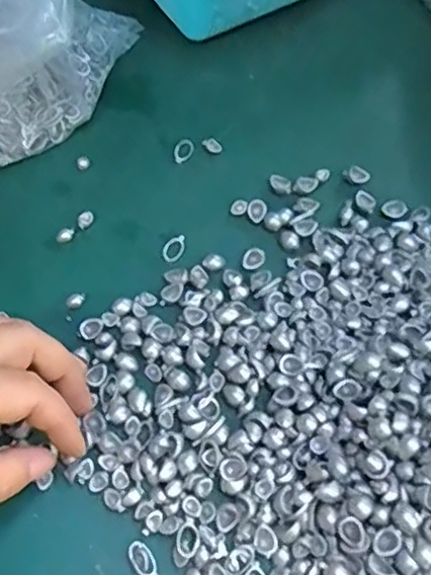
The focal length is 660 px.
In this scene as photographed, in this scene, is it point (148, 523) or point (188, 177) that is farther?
point (188, 177)

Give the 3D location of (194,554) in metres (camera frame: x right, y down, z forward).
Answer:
(-0.010, 0.116, 0.285)

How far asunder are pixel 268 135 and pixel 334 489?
214 millimetres

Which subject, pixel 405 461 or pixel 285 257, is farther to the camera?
pixel 285 257

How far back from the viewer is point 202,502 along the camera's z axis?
0.974 ft

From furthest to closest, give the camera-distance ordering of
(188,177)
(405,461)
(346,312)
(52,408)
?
(188,177)
(346,312)
(405,461)
(52,408)

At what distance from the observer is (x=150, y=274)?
351 millimetres

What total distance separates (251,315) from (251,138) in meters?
0.122

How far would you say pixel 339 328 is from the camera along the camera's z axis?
345mm

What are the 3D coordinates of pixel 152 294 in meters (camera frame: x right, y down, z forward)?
(-0.034, 0.004, 0.345)

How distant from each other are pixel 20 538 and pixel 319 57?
34.9 cm

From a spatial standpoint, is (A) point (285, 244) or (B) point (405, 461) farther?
(A) point (285, 244)

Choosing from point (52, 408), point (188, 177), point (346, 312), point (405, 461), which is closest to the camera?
point (52, 408)

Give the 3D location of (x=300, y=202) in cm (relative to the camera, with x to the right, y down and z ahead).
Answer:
(4.6, -4.7, 38.2)

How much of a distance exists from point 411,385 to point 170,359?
11.3 centimetres

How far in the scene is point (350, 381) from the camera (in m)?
0.324

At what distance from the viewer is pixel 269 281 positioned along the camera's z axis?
35.5cm

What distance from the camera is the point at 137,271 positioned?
351 mm

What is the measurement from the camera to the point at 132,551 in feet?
0.930

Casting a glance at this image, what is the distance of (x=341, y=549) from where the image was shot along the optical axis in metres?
0.291

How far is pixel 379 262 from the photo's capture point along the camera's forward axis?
1.199 feet

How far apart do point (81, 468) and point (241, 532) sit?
7.7 cm
